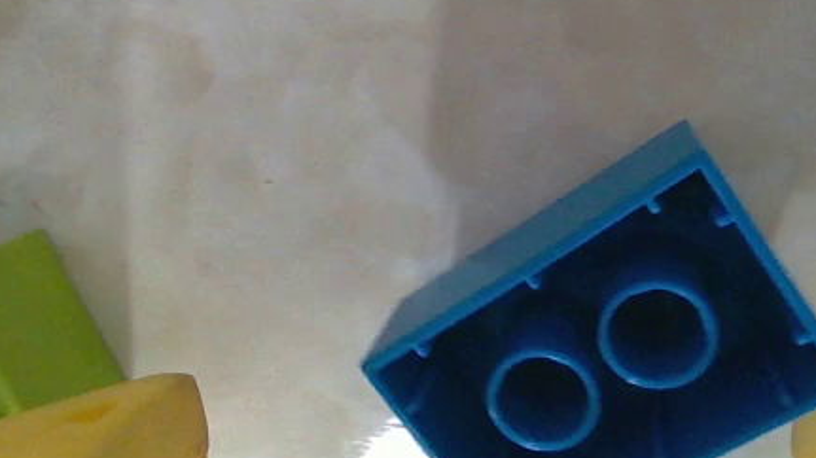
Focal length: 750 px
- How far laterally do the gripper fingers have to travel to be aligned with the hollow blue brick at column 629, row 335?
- Probably 1.5 cm right.
